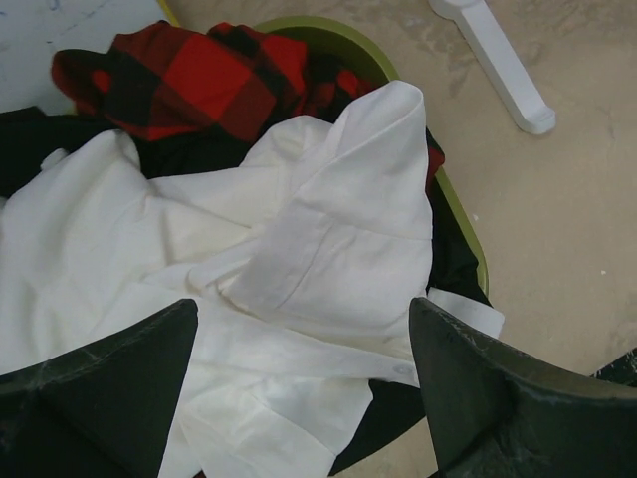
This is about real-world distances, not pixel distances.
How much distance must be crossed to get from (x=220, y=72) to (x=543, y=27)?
41.0 centimetres

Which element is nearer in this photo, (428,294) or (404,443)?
(428,294)

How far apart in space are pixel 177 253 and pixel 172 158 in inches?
2.90

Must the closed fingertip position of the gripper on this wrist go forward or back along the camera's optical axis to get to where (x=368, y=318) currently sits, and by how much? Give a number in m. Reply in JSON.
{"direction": "forward", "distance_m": 0.054}

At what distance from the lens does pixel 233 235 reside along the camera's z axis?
0.766ft

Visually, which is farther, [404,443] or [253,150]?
[404,443]

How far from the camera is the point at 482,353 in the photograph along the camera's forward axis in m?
0.090

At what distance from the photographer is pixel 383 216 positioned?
0.630 feet

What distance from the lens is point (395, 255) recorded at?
19.9 cm

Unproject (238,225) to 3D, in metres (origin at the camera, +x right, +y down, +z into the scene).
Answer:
(-0.052, -0.010, 0.236)

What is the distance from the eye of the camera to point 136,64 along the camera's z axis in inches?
8.36

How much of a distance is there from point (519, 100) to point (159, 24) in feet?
1.216

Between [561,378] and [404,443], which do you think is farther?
[404,443]

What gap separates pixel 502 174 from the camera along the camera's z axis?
1.454 feet

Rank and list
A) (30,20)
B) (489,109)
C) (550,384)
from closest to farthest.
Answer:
1. (550,384)
2. (30,20)
3. (489,109)

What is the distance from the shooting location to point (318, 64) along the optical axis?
0.925ft

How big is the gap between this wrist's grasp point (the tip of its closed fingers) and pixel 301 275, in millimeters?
43

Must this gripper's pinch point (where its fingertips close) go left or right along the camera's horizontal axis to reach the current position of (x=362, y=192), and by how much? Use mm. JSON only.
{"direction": "right", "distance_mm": 27}

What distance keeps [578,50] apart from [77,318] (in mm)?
559

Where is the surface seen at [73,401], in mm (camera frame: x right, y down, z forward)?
(-48, 31, 74)

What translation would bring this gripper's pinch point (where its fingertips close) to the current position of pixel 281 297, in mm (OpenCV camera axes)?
(-13, 3, 47)

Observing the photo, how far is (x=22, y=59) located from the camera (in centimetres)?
36.1

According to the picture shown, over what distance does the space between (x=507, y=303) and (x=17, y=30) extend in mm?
565

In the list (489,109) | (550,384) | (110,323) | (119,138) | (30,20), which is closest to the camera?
(550,384)

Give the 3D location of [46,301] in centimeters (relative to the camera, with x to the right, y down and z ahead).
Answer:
(-17.0, 3.6, 23.4)

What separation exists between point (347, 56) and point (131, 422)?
0.267m

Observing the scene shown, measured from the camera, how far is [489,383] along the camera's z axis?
80mm
